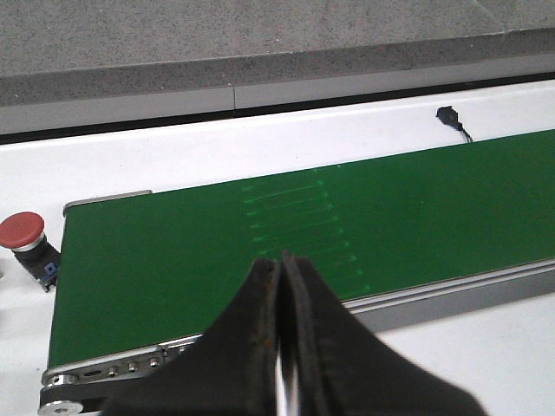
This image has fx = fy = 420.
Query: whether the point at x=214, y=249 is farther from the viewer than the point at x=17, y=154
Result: no
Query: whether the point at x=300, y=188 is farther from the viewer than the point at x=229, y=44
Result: no
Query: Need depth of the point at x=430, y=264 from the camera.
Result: 35.5 centimeters
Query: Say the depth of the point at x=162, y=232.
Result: 37.4 centimeters
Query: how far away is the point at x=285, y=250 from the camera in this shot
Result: 36.4 centimeters
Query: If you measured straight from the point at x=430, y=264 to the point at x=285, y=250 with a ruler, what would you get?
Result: 12.1 centimeters
